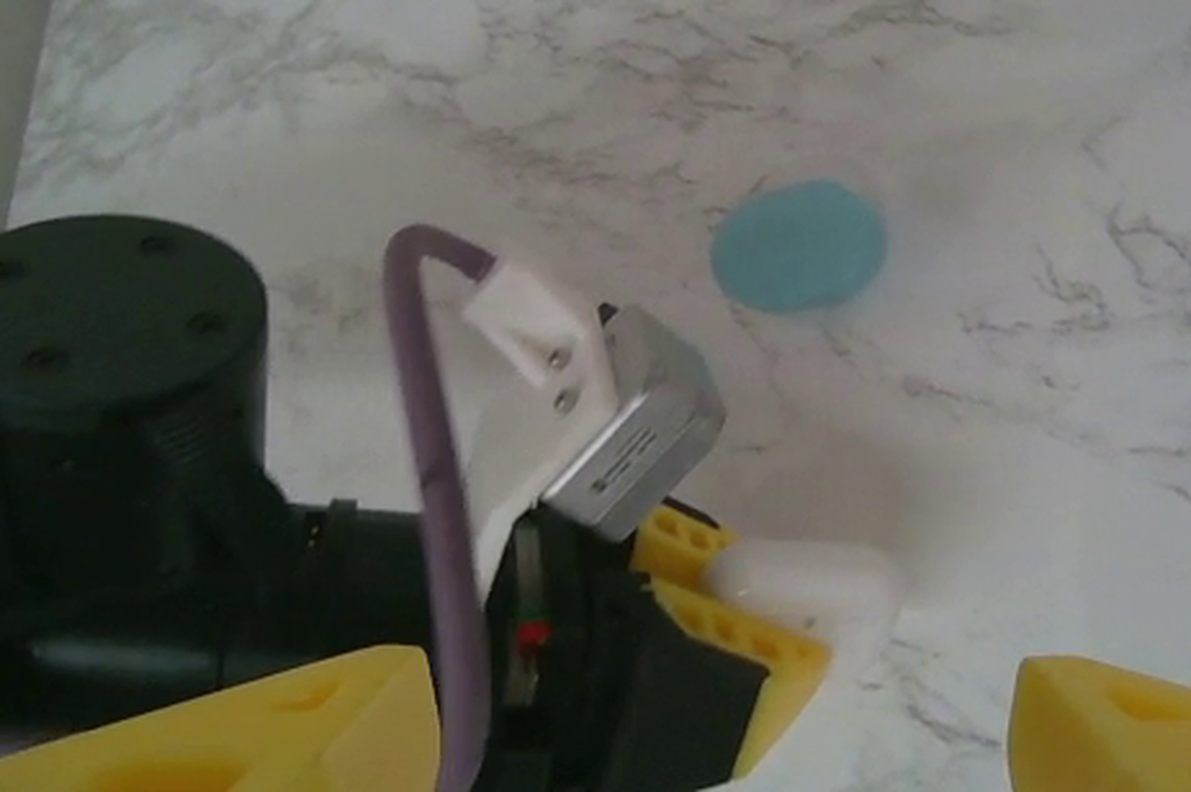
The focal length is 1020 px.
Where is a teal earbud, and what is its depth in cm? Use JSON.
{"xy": [798, 245], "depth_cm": 35.3}
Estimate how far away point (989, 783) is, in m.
0.305
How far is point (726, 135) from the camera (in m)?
0.398
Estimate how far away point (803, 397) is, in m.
0.361
